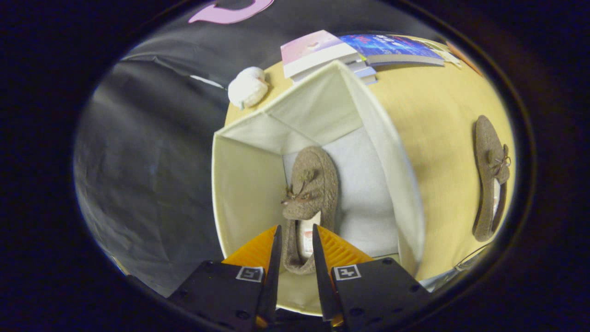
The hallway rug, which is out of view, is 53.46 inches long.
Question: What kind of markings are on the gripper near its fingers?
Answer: There are square black-and-white markers, one on each side of the gripper.

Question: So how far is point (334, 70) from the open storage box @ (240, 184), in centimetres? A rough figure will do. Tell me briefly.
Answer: Straight line: 20cm.

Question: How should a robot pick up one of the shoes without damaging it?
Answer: It should grip the shoe gently by its sides or edge and avoid pulling on the bow.

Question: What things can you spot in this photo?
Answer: There are two brown shoes, an open pale box, some books, a small white object, a curved purple object and a gripper with two fingers.

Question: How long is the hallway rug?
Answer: The hallway rug is 53.46 inches long.

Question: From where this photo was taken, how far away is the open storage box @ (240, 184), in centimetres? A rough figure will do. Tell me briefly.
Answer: Approximately 20cm.

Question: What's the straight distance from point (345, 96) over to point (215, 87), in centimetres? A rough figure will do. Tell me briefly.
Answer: They're about 81cm apart.

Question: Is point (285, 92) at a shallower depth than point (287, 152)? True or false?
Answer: true

